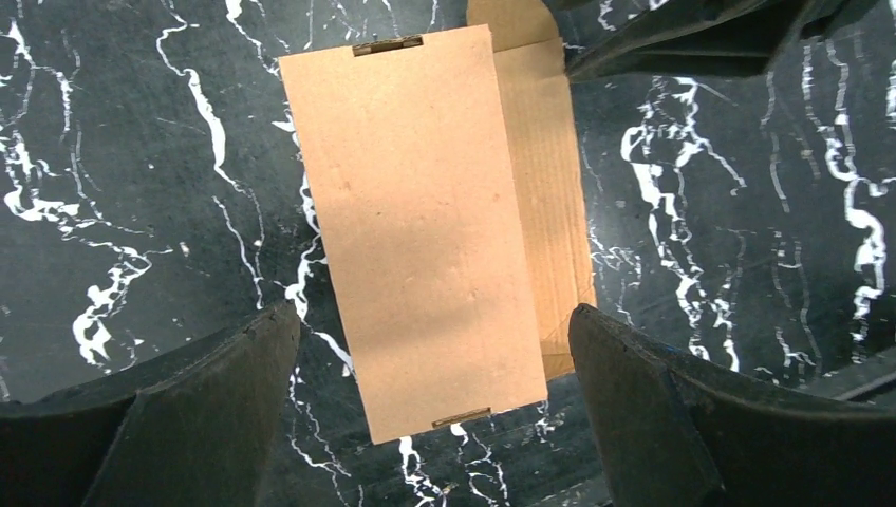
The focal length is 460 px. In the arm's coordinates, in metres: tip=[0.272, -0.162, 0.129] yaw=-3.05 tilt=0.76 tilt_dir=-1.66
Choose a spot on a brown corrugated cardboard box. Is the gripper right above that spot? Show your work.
Brown corrugated cardboard box: at (452, 242)
Spot straight below the gripper: (411, 278)
Offset right in the image ~ 0.019 m
Offset up in the image ~ 0.016 m
Image right, in the arm's axes = (cos(yaw), sin(yaw)) = (cos(-3.05), sin(-3.05)) = (-0.996, -0.091)
Image up, in the arm's axes = (-sin(yaw), cos(yaw)) = (0.091, -0.996)
Move = offset right * image right + offset up * image up = 0.019 * (-0.996, -0.091) + 0.016 * (0.091, -0.996) = (-0.017, -0.018) m
New position = tip + move = (0.272, -0.162) + (-0.017, -0.018) = (0.255, -0.180) m
Distance to move = sqrt((-0.017)**2 + (-0.018)**2) = 0.025 m
Lined up (within 0.02 m)? 0.025 >= 0.02, so no
